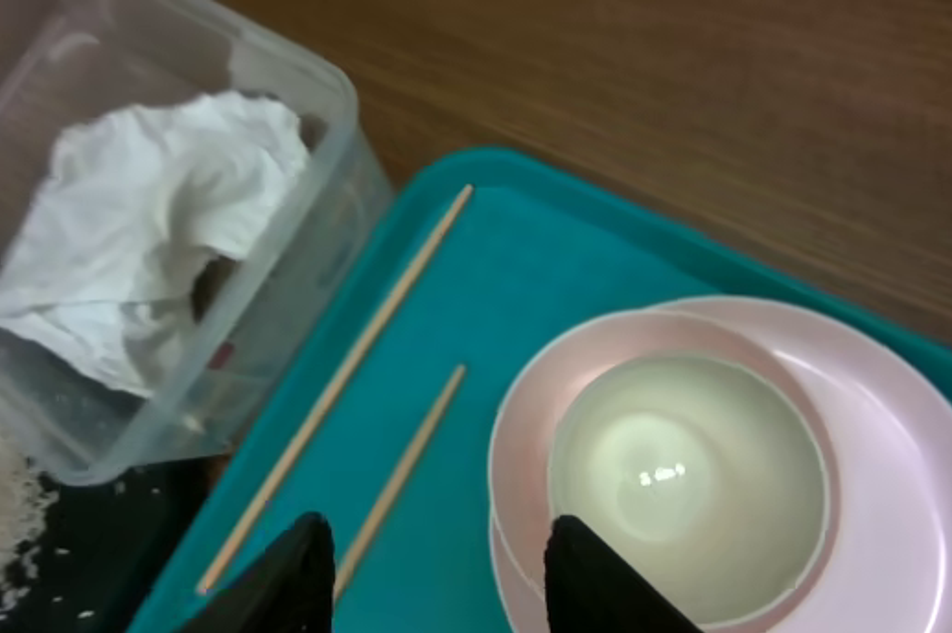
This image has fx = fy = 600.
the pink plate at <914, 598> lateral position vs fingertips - 7.0 inches to the right
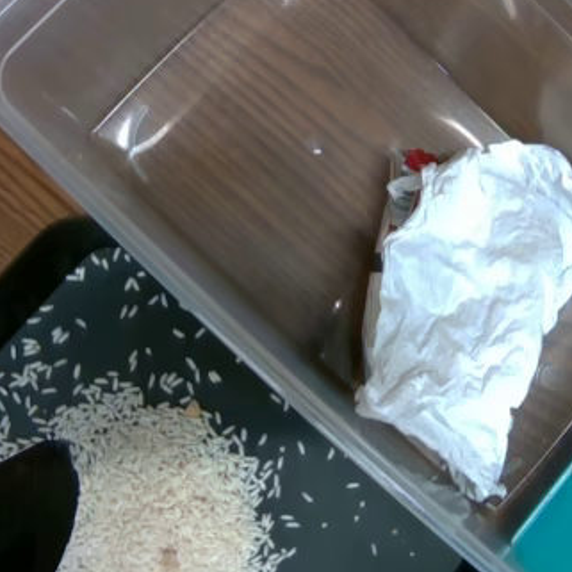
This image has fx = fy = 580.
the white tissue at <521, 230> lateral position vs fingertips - 3.1 inches to the right
